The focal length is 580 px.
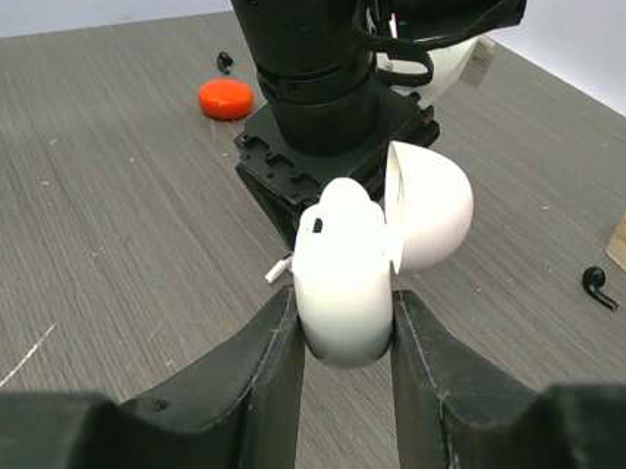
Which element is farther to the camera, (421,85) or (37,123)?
(37,123)

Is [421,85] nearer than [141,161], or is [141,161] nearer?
[421,85]

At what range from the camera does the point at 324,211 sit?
13.3 cm

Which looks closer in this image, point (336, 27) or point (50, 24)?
point (336, 27)

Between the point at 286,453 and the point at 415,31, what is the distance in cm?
18.3

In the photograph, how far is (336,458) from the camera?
0.944 feet

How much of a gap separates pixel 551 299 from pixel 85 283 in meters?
0.302

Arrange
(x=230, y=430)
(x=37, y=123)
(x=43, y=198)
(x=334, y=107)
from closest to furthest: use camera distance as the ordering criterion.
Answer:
1. (x=230, y=430)
2. (x=334, y=107)
3. (x=43, y=198)
4. (x=37, y=123)

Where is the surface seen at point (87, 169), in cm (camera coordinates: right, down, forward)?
(-17.2, -5.0, 45.3)

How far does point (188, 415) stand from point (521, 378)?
300 millimetres

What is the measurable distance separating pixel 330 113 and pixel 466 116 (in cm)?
33.0

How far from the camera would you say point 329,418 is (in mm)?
304

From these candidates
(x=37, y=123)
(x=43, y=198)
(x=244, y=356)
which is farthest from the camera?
(x=37, y=123)

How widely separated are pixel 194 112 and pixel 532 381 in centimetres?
36.8

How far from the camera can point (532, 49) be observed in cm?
70.5

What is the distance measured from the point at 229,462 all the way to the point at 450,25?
212 mm

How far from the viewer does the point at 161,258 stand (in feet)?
1.265

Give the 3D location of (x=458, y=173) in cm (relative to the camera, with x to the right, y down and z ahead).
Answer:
(3.2, -1.3, 12.4)

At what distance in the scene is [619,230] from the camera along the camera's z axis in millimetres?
401

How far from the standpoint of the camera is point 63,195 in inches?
16.85

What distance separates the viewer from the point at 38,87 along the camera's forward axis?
0.544 meters

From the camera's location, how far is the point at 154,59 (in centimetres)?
60.5

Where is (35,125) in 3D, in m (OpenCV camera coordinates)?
(-0.230, -0.091, 0.494)
